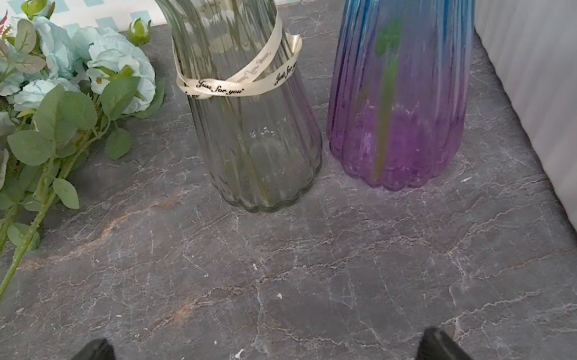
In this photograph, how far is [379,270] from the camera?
280 mm

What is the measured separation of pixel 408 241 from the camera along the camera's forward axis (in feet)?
0.946

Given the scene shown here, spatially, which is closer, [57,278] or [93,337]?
[93,337]

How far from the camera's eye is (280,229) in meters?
0.308

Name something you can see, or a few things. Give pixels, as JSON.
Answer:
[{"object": "ribboned glass vase", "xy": [238, 78]}]

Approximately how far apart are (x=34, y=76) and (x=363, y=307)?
0.410 m

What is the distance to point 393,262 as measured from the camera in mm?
282

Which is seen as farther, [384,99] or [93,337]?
[93,337]

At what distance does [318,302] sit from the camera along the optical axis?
10.75 inches

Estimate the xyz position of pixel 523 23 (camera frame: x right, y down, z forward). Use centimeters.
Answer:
(18.6, -11.7, 29.4)

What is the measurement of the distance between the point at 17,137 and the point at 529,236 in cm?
43.6

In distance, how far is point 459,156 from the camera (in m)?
0.322

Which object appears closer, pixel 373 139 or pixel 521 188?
pixel 373 139

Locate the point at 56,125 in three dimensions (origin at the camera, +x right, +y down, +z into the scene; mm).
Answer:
(-221, -49, 318)

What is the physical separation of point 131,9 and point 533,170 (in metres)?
0.545

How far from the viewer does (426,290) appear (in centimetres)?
26.9

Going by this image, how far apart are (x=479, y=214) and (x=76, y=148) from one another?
1.189 feet

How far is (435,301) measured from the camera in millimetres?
264
